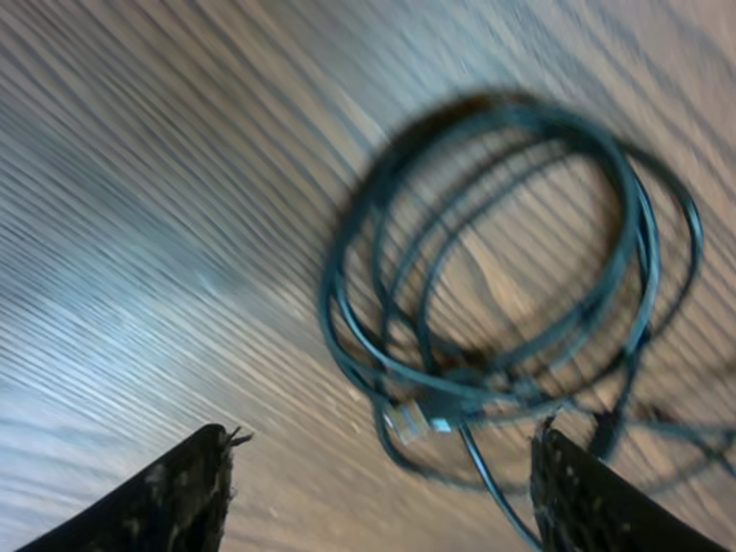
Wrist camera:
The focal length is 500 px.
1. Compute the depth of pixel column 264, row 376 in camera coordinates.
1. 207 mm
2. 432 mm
1
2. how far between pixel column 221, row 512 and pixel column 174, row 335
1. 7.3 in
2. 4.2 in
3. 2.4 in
2
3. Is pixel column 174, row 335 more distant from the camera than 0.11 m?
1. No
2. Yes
2
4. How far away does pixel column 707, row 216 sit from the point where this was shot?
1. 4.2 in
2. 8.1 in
2
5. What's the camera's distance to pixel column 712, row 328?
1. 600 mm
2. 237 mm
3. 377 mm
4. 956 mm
2
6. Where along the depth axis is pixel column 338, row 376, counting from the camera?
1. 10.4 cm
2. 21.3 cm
2
